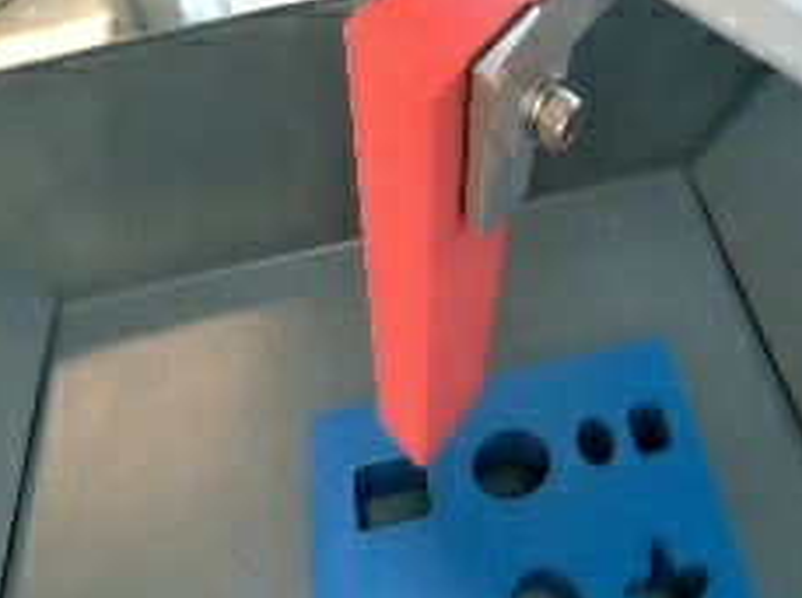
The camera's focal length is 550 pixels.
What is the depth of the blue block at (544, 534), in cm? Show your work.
Real size: about 22.8 cm
Edges: (314, 542), (727, 529)
Size in the image = sqrt((727 - 314)^2 + (542 - 529)^2) = 413 px
Depth = focal length * real size / size in the image = 550 * 22.8 / 413 = 30.4 cm
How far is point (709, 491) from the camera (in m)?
0.305
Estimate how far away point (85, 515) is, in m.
0.371
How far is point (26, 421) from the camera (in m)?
0.395
